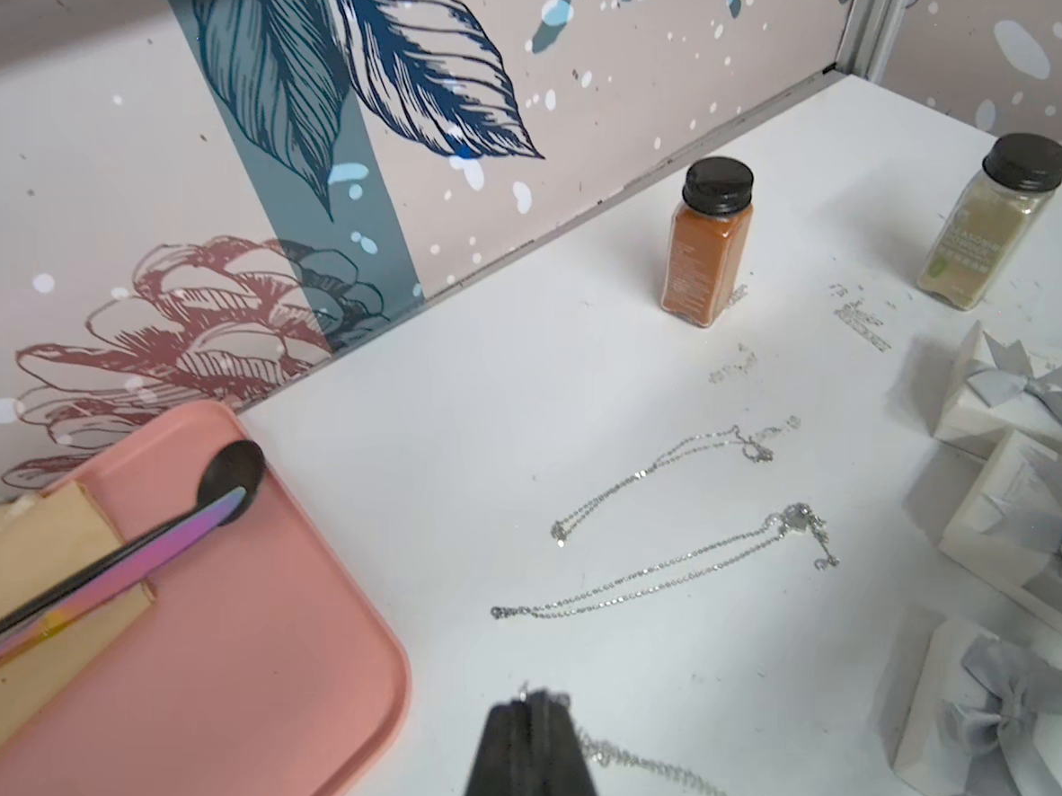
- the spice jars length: 10.9 cm.
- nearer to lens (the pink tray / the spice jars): The pink tray.
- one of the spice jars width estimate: 4.9 cm.
